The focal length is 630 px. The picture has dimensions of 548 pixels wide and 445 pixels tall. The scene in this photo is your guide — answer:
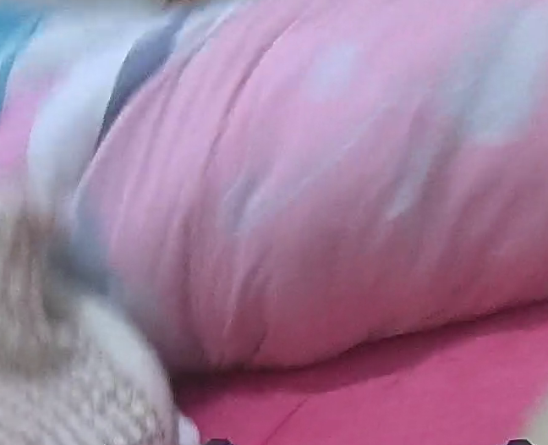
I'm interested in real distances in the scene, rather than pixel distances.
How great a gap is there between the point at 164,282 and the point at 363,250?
0.422 feet

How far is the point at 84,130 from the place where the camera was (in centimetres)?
44.5

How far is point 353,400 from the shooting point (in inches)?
16.60

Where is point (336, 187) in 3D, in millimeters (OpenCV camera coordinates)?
(35, -20, 360)

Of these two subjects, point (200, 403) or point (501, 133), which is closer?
point (501, 133)

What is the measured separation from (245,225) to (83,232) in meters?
0.118

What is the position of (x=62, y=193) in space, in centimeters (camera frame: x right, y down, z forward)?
(-14.9, -2.4, 42.7)

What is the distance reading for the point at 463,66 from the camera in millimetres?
362

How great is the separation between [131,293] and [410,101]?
213mm

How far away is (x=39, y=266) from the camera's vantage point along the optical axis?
1.325ft

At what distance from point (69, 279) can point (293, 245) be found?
0.160 metres

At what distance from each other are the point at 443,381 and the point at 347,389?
0.071 m

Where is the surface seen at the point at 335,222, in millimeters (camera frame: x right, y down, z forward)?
(35, 0, 362)

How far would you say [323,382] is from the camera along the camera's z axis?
44.5cm

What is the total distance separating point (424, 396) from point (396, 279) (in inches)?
3.28

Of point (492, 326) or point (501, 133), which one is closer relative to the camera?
point (501, 133)

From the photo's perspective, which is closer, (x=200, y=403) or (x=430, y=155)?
(x=430, y=155)

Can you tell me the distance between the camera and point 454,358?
1.363ft

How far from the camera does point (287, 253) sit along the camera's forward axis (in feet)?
1.225

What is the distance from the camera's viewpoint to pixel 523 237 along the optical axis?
0.354 meters

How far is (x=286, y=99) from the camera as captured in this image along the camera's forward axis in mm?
396
